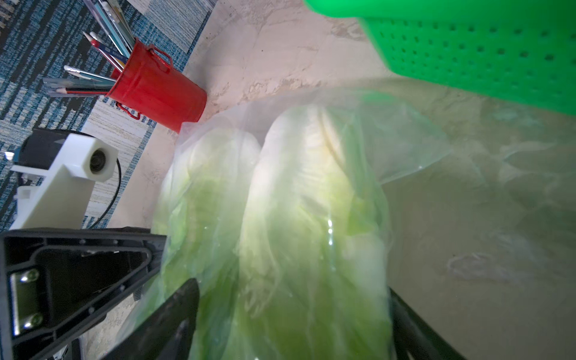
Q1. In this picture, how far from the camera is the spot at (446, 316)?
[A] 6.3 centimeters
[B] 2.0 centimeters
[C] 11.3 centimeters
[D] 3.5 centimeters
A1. C

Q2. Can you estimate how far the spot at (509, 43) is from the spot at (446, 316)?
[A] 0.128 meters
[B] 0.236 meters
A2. A

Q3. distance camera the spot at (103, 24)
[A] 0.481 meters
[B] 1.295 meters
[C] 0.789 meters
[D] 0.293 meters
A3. D

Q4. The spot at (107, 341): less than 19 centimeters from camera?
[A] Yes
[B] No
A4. B

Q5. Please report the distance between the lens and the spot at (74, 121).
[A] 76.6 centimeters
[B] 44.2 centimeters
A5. B

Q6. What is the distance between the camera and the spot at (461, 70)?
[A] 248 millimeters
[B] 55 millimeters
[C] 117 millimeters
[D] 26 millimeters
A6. C

